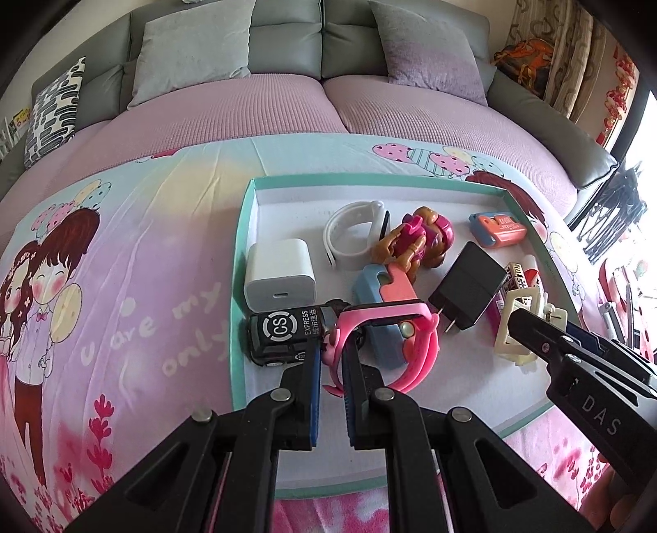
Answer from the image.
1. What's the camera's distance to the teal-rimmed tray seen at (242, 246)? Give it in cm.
17.2 centimetres
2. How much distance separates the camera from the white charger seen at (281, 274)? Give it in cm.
14.2 centimetres
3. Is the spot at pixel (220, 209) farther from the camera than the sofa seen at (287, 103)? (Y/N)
N
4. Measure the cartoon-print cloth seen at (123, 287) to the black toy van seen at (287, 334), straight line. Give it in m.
0.165 metres
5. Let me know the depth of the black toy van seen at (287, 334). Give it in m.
0.134 metres
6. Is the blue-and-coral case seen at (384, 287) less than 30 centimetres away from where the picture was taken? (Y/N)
Y
